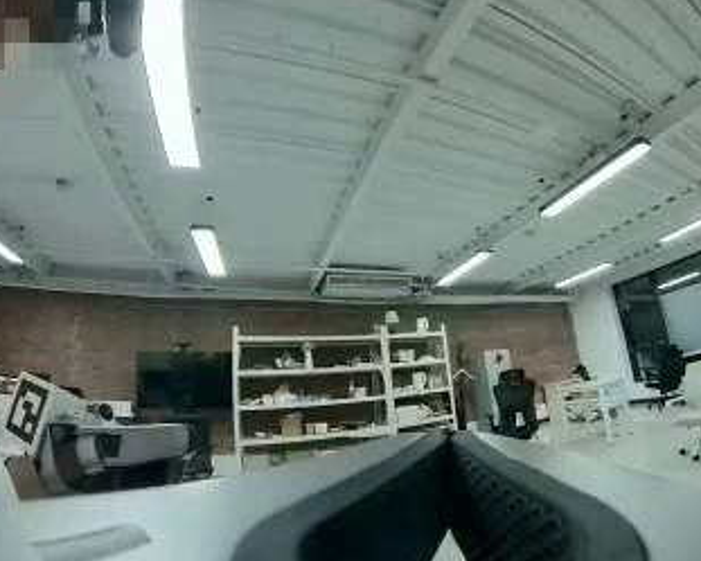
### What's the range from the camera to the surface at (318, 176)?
117.1 in

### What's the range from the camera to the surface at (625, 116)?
75.9 in

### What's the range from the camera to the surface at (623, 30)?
50.6 in

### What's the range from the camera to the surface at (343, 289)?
200.7 in

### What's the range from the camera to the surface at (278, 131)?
95.5 in

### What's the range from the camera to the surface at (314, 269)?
184.4 in

